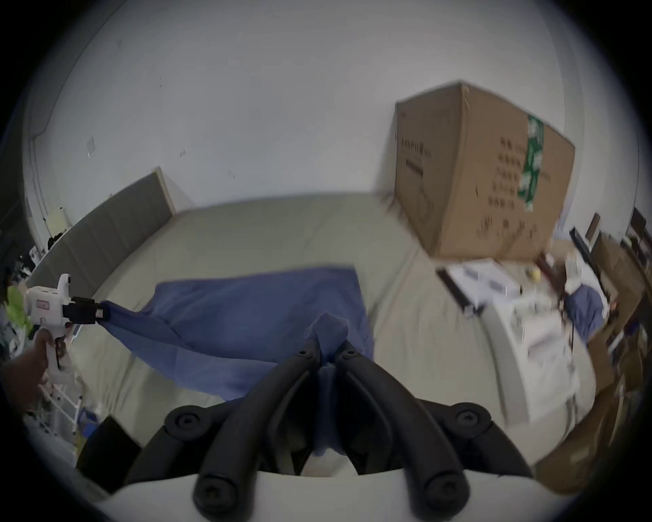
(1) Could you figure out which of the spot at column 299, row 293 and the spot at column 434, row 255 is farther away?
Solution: The spot at column 434, row 255
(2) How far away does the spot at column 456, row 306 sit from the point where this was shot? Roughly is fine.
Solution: ~0.38 m
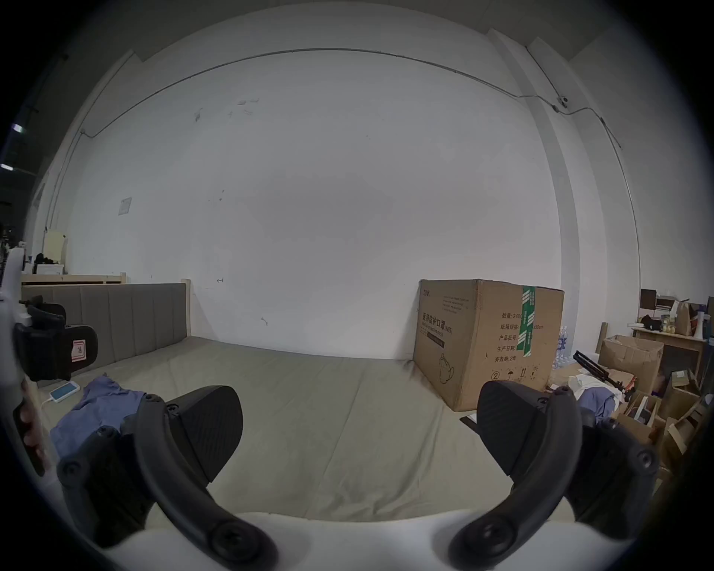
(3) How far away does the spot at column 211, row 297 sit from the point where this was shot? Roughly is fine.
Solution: ~1.17 m
